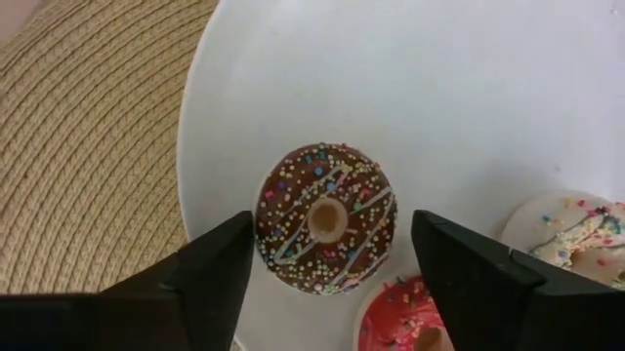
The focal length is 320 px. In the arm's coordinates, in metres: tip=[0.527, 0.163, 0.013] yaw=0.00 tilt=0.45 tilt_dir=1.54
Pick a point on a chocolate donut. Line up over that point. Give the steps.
Chocolate donut: pixel (327, 216)
Where the gripper would land: (342, 229)
Gap right in the picture ≈ -0.006 m
Gap up in the picture ≈ 0.005 m
Picture right, in the arm's axes = (cos(yaw), sin(yaw)) = (cos(0.00), sin(0.00)) = (1.000, 0.000)
Picture up, in the arm's axes = (-sin(yaw), cos(yaw)) = (0.000, 1.000)
Move = gap right × picture right + gap up × picture up = -0.006 × (1.000, 0.000) + 0.005 × (0.000, 1.000) = (-0.006, 0.005) m
New position = tip + move = (0.527, 0.163) + (-0.006, 0.005) = (0.521, 0.168) m
Distance to move = √((-0.006)² + 0.005²) = 0.008 m
Lined up to begin with (within 0.02 m)? 0.008 < 0.02, so yes
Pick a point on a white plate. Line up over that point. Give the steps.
White plate: pixel (410, 79)
Where the gripper would land: (342, 229)
Gap right in the picture ≈ 0.028 m
Gap up in the picture ≈ 0.057 m
Picture right, in the arm's axes = (cos(yaw), sin(yaw)) = (cos(0.00), sin(0.00)) = (1.000, 0.000)
Picture up, in the arm's axes = (-sin(yaw), cos(yaw)) = (0.000, 1.000)
Move = gap right × picture right + gap up × picture up = 0.028 × (1.000, 0.000) + 0.057 × (0.000, 1.000) = (0.028, 0.057) m
New position = tip + move = (0.527, 0.163) + (0.028, 0.057) = (0.555, 0.220) m
Distance to move = √(0.028² + 0.057²) = 0.064 m
Lined up to begin with (within 0.02 m)? 0.064 ≥ 0.02, so no
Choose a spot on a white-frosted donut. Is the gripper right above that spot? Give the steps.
White-frosted donut: pixel (576, 234)
Where the gripper would land: (342, 229)
Gap right in the picture ≈ 0.077 m
Gap up in the picture ≈ -0.001 m
Picture right, in the arm's axes = (cos(yaw), sin(yaw)) = (cos(0.00), sin(0.00)) = (1.000, 0.000)
Picture up, in the arm's axes = (-sin(yaw), cos(yaw)) = (0.000, 1.000)
Move = gap right × picture right + gap up × picture up = 0.077 × (1.000, 0.000) + (-0.001) × (0.000, 1.000) = (0.077, -0.001) m
New position = tip + move = (0.527, 0.163) + (0.077, -0.001) = (0.604, 0.162) m
Distance to move = √(0.077² + (-0.001)²) = 0.077 m
Lined up (within 0.02 m)? 0.077 ≥ 0.02, so no
